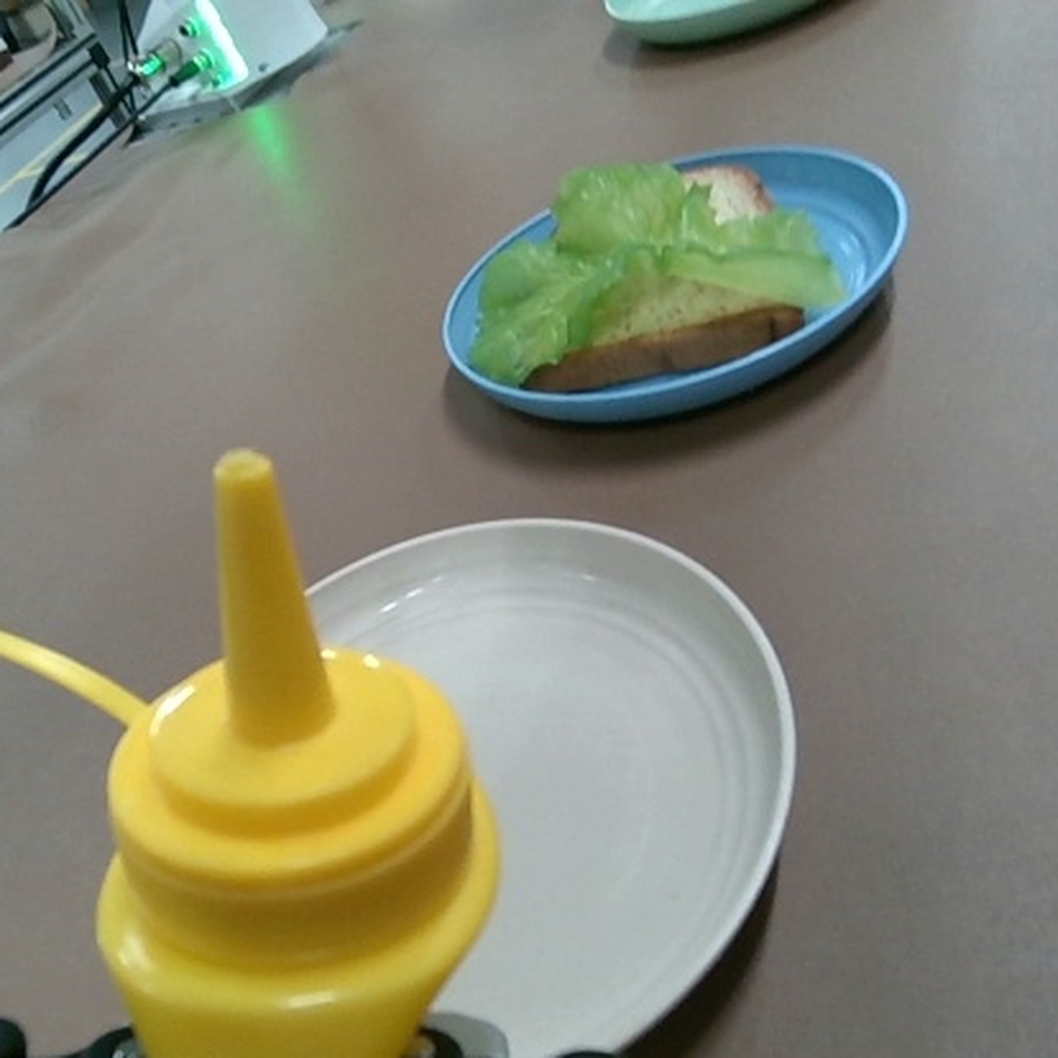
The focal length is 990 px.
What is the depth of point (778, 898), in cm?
24.6
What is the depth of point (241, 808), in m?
0.094
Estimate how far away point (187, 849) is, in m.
0.094
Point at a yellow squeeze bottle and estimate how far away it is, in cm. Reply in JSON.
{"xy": [287, 880], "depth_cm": 9.2}
